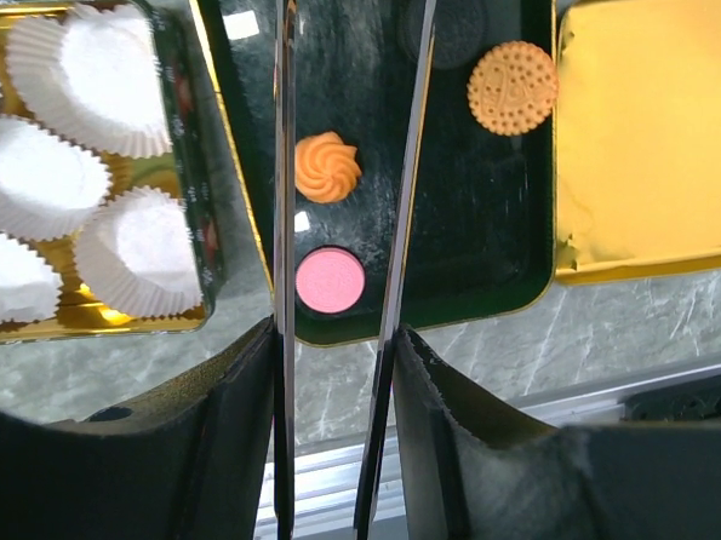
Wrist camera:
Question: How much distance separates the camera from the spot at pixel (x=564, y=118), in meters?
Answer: around 0.288 m

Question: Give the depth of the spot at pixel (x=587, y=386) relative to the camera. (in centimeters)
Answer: around 37.6 cm

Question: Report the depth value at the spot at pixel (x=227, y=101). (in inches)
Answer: around 10.3 in

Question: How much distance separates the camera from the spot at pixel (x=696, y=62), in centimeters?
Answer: around 28.2 cm

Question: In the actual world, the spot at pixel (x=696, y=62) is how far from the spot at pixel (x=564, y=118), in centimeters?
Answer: around 8.2 cm

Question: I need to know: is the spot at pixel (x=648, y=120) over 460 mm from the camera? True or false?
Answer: false

